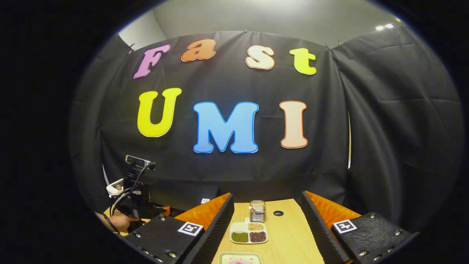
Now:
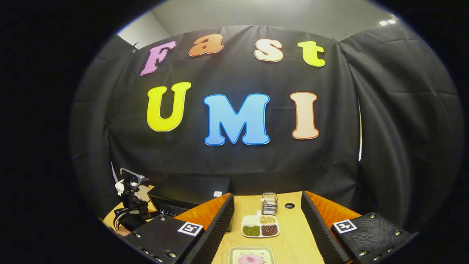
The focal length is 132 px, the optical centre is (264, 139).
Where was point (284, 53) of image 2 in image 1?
[276, 60]
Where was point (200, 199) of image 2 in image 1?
[189, 205]
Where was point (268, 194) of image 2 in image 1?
[256, 202]
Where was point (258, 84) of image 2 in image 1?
[248, 92]
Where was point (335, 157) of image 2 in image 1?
[324, 165]
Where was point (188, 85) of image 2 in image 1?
[179, 90]
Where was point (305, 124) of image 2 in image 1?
[294, 133]
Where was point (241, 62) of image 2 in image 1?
[232, 69]
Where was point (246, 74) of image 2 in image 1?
[236, 82]
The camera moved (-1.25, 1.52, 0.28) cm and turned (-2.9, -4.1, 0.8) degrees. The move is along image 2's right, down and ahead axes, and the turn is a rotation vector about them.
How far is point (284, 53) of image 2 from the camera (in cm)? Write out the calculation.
Match in image 1: (276, 60)
Lens distortion: too large to triangulate
Depth by eye ~ 63.8 cm
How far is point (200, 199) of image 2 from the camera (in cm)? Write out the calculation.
Match in image 1: (189, 205)
Lens distortion: too large to triangulate
Depth by eye ~ 38.8 cm
